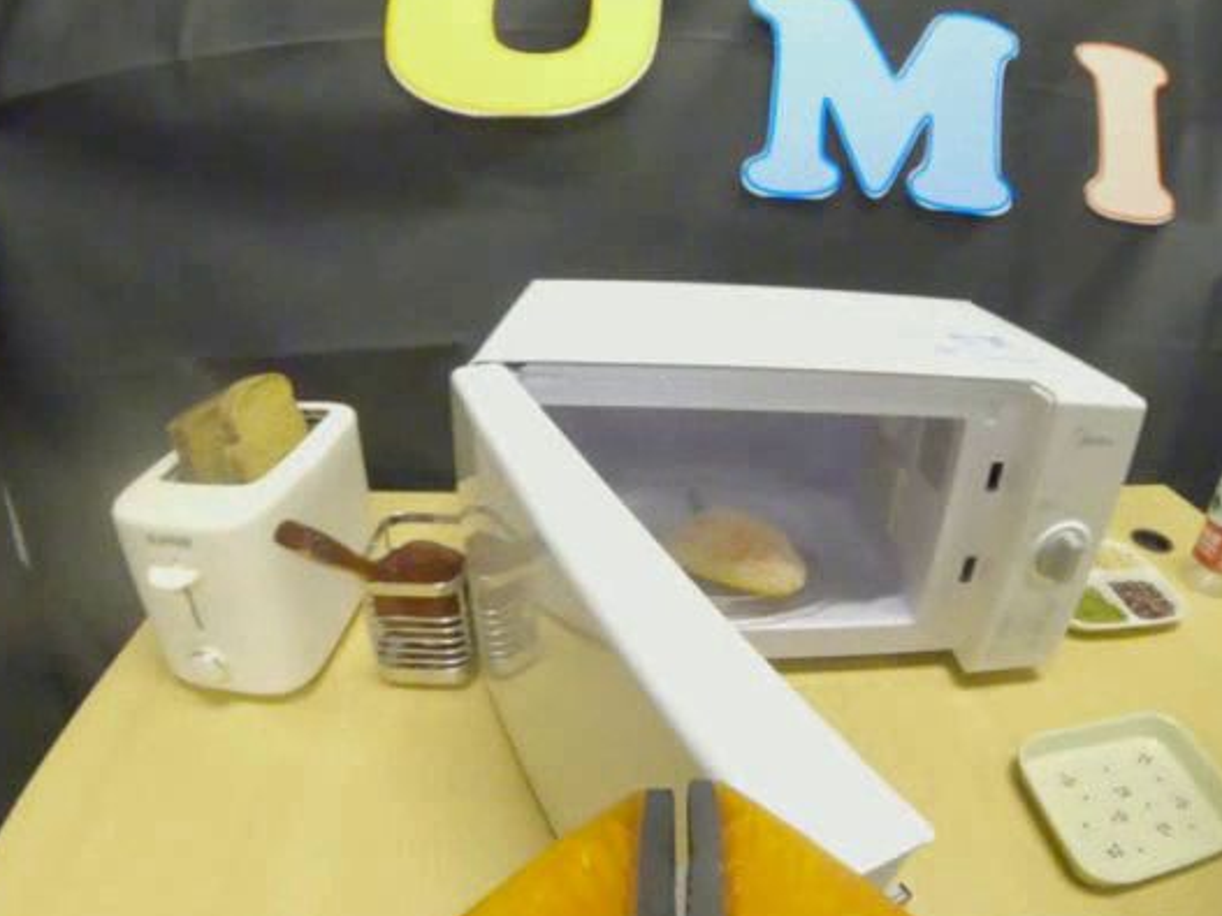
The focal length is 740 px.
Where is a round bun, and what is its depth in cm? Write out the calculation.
Location: (743, 553)
Opposite edges: (680, 525), (802, 586)
Size in pixels = sqrt((802 - 680)^2 + (586 - 525)^2) = 136 px
Physical size ≈ 11.9 cm
Depth = focal length * physical size / size in pixels = 740 * 11.9 / 136 = 64.8 cm
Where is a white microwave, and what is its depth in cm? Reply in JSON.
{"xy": [954, 404], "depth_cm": 46.6}
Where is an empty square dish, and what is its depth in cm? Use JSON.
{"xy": [1128, 796], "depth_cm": 41.9}
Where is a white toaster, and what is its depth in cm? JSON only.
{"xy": [223, 555], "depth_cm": 41.5}
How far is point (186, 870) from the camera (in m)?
0.313
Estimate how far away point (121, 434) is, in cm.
68.8
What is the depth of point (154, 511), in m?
0.404
